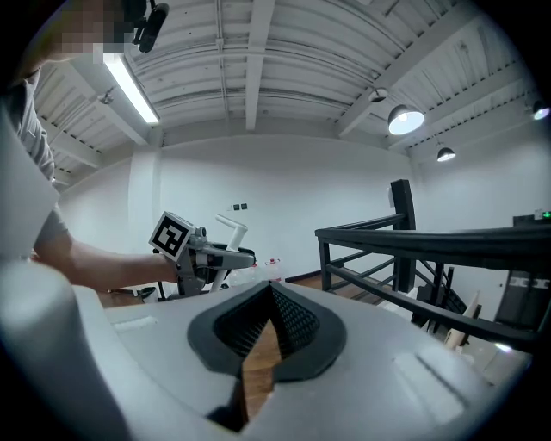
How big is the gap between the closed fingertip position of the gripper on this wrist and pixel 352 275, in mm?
649

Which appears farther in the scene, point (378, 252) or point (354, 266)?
point (354, 266)

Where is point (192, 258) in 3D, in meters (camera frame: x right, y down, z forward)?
(-0.137, 0.071, 0.197)

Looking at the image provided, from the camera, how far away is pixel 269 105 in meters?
1.767

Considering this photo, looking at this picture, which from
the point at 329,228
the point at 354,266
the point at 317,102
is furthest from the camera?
the point at 354,266

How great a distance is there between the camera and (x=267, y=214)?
6.724ft

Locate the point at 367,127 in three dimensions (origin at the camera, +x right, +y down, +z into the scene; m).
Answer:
(2.269, -2.152, 2.330)

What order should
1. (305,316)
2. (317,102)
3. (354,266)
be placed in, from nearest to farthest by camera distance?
(305,316) < (317,102) < (354,266)

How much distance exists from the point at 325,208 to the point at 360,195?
925 mm

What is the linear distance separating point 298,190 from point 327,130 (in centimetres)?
153.5

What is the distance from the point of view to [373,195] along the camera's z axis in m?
2.442

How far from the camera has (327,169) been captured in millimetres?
2258

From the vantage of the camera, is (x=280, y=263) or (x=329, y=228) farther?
(x=280, y=263)

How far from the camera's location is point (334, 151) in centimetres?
230.2

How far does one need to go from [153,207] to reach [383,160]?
4.972 m

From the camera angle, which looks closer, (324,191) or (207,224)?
(207,224)

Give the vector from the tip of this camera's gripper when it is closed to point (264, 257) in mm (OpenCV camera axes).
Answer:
(-118, 593, 1905)

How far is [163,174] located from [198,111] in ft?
3.922

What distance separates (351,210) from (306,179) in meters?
1.114

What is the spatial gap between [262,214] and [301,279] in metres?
1.320

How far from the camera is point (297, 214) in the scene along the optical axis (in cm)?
213.0

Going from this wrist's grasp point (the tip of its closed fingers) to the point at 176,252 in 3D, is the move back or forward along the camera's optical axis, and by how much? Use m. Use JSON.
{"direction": "forward", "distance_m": 0.073}

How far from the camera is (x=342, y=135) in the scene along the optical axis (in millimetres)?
2291

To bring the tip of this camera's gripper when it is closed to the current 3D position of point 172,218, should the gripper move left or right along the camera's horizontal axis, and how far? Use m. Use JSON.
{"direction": "left", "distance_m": 0.162}

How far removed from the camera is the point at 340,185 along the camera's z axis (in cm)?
229.4

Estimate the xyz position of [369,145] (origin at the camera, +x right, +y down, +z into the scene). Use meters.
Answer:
(2.406, -1.794, 2.520)

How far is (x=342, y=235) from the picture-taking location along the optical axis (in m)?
0.571
